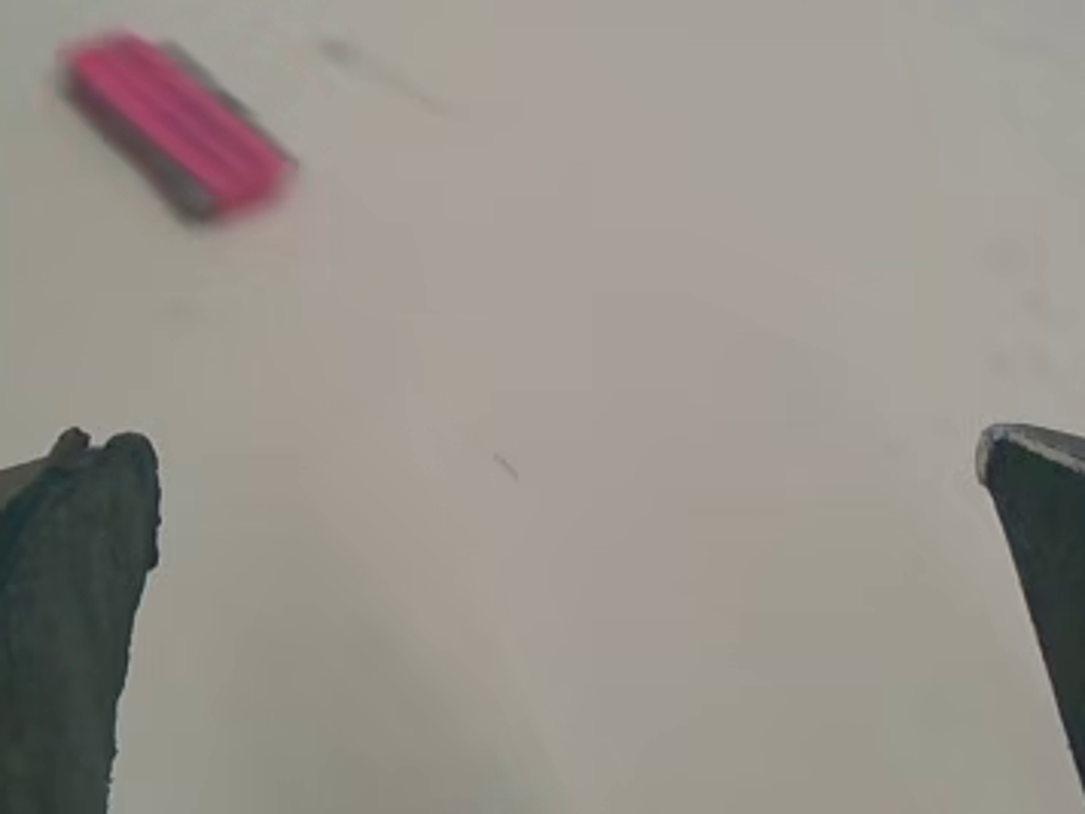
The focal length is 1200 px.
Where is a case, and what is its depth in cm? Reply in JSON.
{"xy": [175, 123], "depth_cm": 21.2}
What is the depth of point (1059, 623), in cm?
8.9
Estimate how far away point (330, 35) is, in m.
0.254
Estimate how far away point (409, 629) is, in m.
0.153
